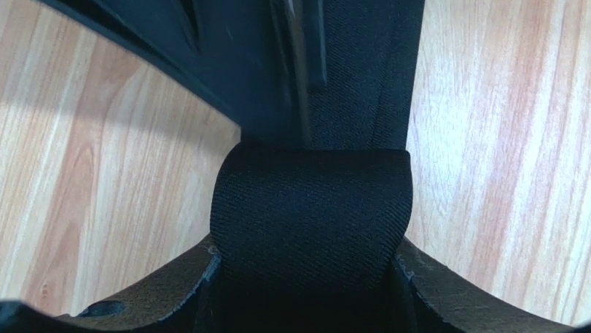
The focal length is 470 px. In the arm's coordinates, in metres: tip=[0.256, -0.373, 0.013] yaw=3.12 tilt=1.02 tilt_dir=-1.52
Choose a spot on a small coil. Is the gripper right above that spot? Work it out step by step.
Small coil: at (310, 224)
Where the gripper would land: (308, 222)
Gap right in the picture ≈ 0.005 m
Gap up in the picture ≈ -0.001 m
Picture right, in the arm's axes = (cos(yaw), sin(yaw)) = (cos(3.12), sin(3.12)) = (-1.000, 0.022)
Picture up, in the arm's axes = (-sin(yaw), cos(yaw)) = (-0.022, -1.000)
Move = gap right · picture right + gap up · picture up = 0.005 · (-1.000, 0.022) + (-0.001) · (-0.022, -1.000) = (-0.005, 0.001) m
Goal = tip + move = (0.256, -0.373) + (-0.005, 0.001) = (0.251, -0.372) m
Distance to move = √((-0.005)² + 0.001²) = 0.005 m
Lined up (within 0.02 m)? 0.005 < 0.02, so yes
